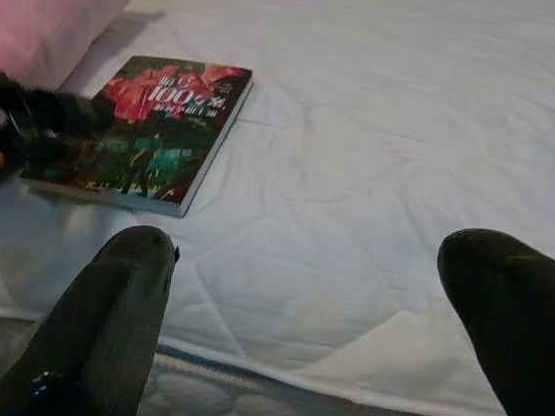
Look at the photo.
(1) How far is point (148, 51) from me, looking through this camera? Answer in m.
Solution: around 0.490 m
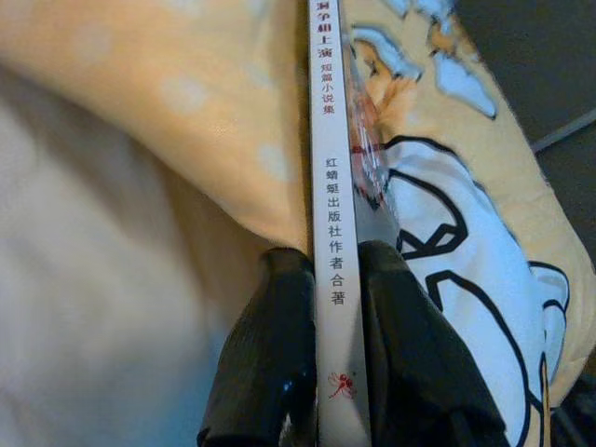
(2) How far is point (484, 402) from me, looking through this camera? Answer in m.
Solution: around 0.060 m
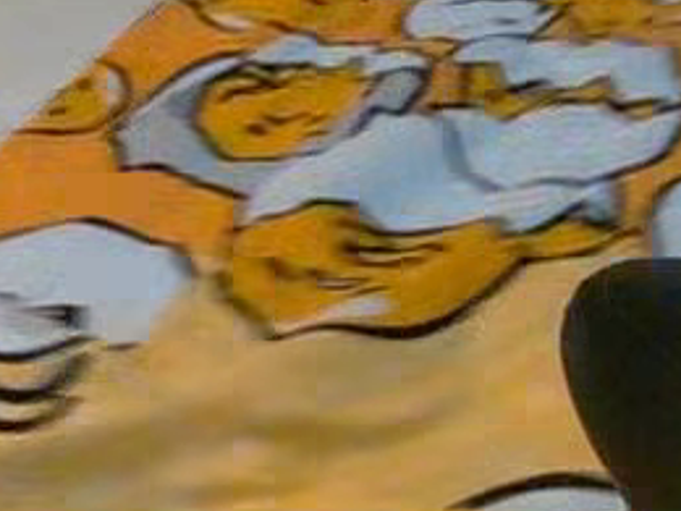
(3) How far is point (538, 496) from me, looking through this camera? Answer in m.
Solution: around 0.354 m
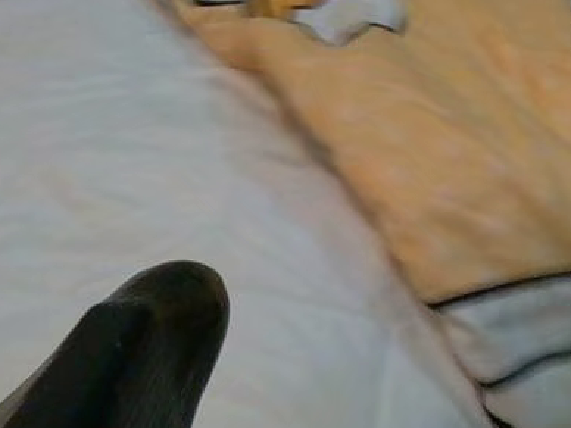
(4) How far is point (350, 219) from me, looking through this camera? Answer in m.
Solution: around 0.331 m
